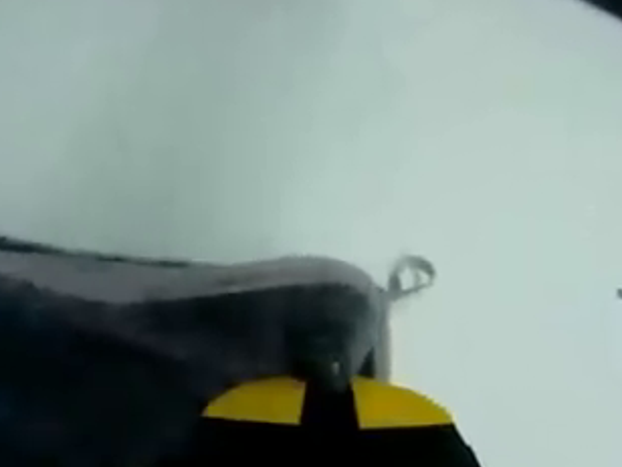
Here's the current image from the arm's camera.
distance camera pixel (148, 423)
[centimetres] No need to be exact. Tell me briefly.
Pixel (148, 423) has a depth from the camera of 16 cm.
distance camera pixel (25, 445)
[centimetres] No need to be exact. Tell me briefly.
Pixel (25, 445) has a depth from the camera of 14 cm.
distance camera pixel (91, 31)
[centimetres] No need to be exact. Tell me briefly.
Pixel (91, 31) has a depth from the camera of 28 cm.
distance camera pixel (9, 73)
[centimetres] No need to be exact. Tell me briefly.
Pixel (9, 73) has a depth from the camera of 25 cm.
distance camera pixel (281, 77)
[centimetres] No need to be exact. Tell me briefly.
Pixel (281, 77) has a depth from the camera of 29 cm.
